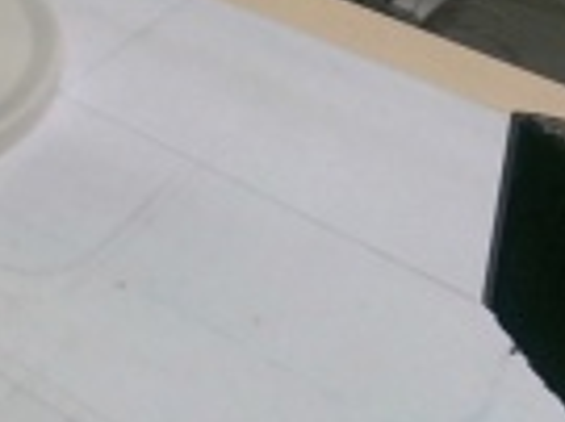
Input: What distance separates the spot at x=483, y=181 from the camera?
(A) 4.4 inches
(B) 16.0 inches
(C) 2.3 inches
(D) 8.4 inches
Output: (B) 16.0 inches
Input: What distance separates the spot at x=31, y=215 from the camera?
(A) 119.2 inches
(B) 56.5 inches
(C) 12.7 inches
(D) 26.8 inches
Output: (C) 12.7 inches
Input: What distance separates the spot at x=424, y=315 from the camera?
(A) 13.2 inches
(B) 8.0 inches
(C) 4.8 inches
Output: (A) 13.2 inches
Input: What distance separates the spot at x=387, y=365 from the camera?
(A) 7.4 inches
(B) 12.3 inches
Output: (B) 12.3 inches
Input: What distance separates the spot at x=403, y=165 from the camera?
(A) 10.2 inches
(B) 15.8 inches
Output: (B) 15.8 inches
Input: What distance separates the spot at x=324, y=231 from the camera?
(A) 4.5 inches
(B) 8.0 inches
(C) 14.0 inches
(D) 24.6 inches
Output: (C) 14.0 inches
